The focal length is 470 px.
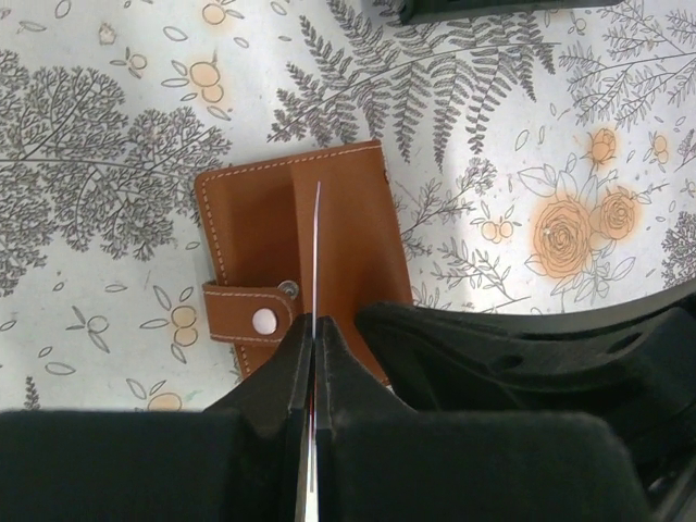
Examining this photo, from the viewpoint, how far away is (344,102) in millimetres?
204

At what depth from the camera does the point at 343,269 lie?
192 mm

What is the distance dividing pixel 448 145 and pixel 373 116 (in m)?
0.04

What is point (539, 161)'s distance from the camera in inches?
9.70

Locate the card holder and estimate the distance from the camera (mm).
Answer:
(263, 233), 182 mm

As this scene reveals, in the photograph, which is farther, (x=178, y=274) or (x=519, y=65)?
(x=519, y=65)

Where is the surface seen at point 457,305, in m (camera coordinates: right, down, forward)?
(0.053, 0.022, 0.232)

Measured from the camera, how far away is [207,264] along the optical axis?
185 mm

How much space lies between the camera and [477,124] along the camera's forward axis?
0.23 meters

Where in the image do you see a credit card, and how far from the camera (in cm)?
(315,250), 18.6 cm

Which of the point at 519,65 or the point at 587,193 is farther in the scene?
the point at 587,193

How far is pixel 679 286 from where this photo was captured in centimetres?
11.7

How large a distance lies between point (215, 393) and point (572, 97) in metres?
0.23

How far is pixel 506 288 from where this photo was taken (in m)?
0.24

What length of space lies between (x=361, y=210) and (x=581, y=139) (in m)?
0.14

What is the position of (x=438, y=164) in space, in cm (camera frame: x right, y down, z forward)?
(4.3, -4.5, 22.4)

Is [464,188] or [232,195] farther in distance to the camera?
[464,188]

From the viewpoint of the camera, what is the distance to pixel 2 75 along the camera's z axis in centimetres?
15.5

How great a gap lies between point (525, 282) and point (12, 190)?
0.23 metres
